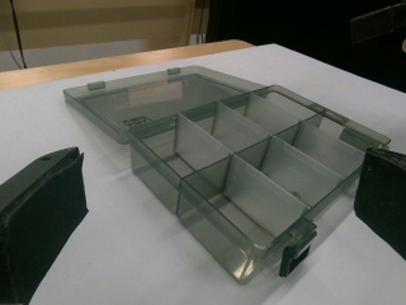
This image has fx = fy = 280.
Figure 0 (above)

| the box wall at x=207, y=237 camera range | 173 millimeters. |
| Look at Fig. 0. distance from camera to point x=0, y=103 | 280 millimeters. |
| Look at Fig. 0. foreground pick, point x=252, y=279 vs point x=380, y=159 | Point x=380, y=159. |
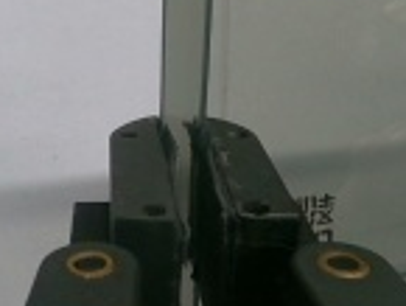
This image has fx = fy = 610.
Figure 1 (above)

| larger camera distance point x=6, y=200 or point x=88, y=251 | Point x=6, y=200. |
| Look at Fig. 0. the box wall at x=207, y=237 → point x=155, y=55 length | 432 millimeters. |
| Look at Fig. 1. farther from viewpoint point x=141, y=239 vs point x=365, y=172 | Point x=365, y=172. |
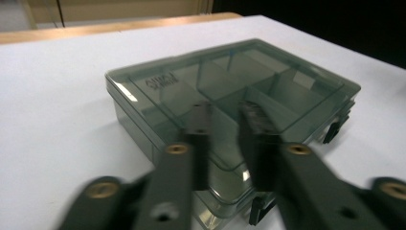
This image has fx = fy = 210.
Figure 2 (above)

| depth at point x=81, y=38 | 304 millimeters. |
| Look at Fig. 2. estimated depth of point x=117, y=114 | 181 millimeters. |
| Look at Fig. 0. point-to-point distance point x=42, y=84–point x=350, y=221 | 357 millimeters. |
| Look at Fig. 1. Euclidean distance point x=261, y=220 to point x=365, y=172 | 102 millimeters. |
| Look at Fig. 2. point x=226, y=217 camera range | 100 millimeters. |
